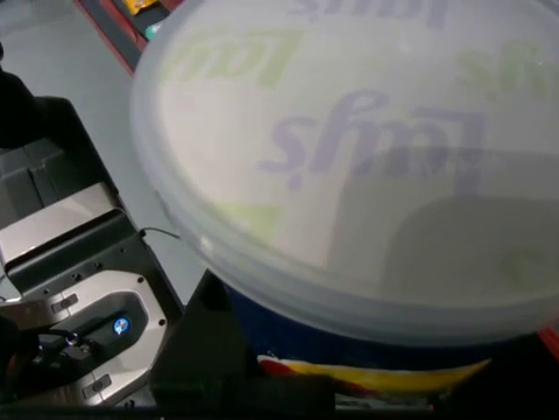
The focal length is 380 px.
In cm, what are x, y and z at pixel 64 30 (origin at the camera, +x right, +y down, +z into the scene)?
(-106.7, -89.3, 196.9)

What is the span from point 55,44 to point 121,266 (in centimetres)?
192.4

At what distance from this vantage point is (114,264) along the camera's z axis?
0.476 m

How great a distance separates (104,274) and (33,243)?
9.6cm

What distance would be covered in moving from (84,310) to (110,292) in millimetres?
33

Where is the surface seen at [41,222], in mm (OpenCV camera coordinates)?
(-293, 15, 490)

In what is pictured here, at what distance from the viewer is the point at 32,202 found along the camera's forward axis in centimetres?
50.6

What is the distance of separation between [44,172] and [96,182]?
71 millimetres

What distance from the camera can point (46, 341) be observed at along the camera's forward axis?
437 mm

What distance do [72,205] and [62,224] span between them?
2.6 cm

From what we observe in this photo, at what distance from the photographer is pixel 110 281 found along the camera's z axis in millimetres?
460

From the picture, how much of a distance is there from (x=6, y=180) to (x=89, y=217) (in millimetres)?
137

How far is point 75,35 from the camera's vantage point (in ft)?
6.384

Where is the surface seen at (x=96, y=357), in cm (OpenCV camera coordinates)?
(-20.1, 16.2, 43.3)

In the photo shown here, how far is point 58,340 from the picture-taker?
0.437 m

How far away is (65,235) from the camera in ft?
1.581

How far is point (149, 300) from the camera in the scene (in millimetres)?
442

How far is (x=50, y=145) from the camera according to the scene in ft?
1.818
